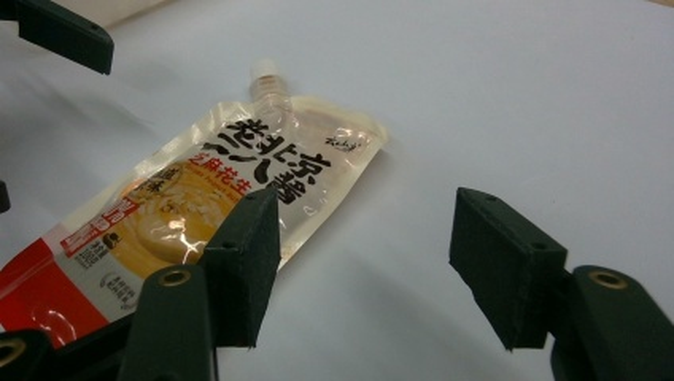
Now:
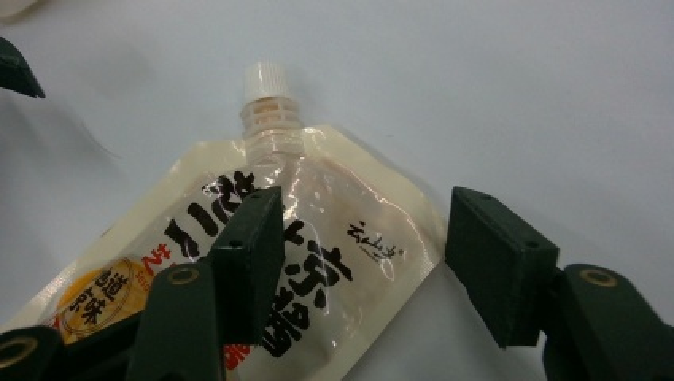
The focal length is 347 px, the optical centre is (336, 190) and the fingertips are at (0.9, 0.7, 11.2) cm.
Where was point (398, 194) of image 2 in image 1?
[355, 123]
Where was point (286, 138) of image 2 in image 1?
[281, 100]
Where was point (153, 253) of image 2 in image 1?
[196, 156]
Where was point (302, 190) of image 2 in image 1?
[293, 128]
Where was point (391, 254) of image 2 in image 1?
[354, 147]
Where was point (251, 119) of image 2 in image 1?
[258, 89]
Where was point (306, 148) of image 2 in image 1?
[294, 106]
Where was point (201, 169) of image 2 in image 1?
[223, 120]
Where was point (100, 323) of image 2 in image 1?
[163, 190]
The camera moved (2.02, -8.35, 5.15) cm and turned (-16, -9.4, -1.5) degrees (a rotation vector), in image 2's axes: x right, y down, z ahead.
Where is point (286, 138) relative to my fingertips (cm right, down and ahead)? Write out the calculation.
Same point in image 1: (281, 100)
Lens distortion: small
With the camera's turn undone = (281, 100) rotated by (16, 9.4, 1.5) degrees = (340, -14)
Parallax in y = -14 - 138 = -152 px
Pixels from centre = -14 - 190 = -204 px
Depth = (focal length × move down - pixels from centre × move ahead) / parallax = (347 × (-8.35) - (-204) × 5.15) / (-152) = (-2897.45 - (-1050.6)) / (-152) = -1846.85 / (-152) = 12.2 cm
Right of the camera = (x - centre x) × depth / focal length = (286 - 336) × 12.2 / 347 = -1.8 cm
Down from the camera = (y - centre y) × depth / focal length = (138 - 190) × 12.2 / 347 = -1.8 cm
Offset = (right, down, depth) - fingertips = (-1.8, -1.8, 12.2) - (0.9, 0.7, 11.2) = (-2.7, -2.5, 1.0) cm
If I closed now, would that point be between the fingertips? no
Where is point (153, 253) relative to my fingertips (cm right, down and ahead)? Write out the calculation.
Same point in image 1: (196, 156)
Lens distortion: small
With the camera's turn undone = (196, 156) rotated by (16, 9.4, 1.5) degrees = (254, 54)
Parallax in y = 54 - 253 = -199 px
Pixels from centre = 54 - 190 = -136 px
Depth = (focal length × move down - pixels from centre × move ahead) / parallax = (347 × (-8.35) - (-136) × 5.15) / (-199) = (-2897.45 - (-700.4)) / (-199) = -2197.05 / (-199) = 11.0 cm
Right of the camera = (x - centre x) × depth / focal length = (153 - 336) × 11.0 / 347 = -5.8 cm
Down from the camera = (y - centre y) × depth / focal length = (253 - 190) × 11.0 / 347 = 2.0 cm
Offset = (right, down, depth) - fingertips = (-5.8, 2.0, 11.0) - (0.9, 0.7, 11.2) = (-6.7, 1.3, -0.2) cm
If I closed now, would that point be between the fingertips? no
